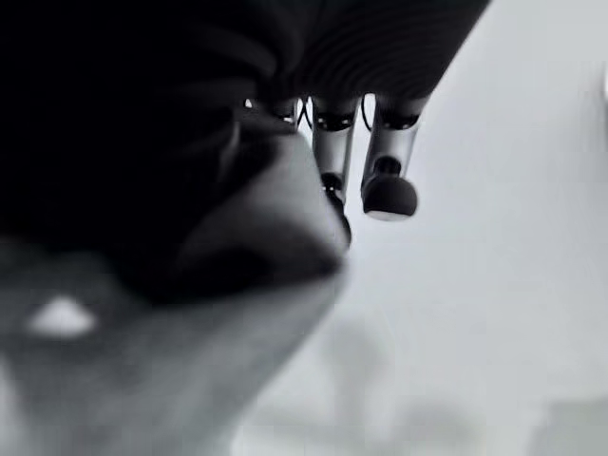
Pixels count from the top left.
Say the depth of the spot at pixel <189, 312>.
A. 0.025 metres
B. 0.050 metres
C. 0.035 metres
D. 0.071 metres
D
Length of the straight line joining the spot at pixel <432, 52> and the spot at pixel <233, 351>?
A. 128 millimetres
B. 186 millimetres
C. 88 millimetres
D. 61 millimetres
C
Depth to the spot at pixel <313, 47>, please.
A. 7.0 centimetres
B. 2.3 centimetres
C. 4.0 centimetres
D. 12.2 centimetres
A
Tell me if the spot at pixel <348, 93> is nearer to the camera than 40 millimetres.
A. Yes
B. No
B
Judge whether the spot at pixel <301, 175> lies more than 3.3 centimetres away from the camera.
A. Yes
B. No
A
